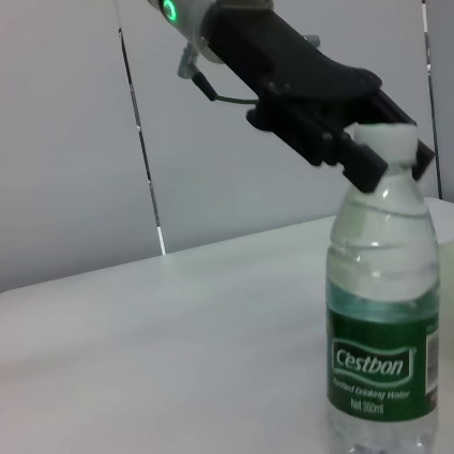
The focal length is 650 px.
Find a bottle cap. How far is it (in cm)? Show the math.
Pixel: (393, 142)
Edge pixels: (359, 144), (418, 144)
Apparent size = 418 - 359 = 59 px
Physical size ≈ 3.0 cm
Depth = focal length * physical size / apparent size = 650 * 3.0 / 59 = 33.1 cm
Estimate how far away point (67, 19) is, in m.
0.77
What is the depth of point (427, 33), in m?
0.89
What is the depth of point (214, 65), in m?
0.83
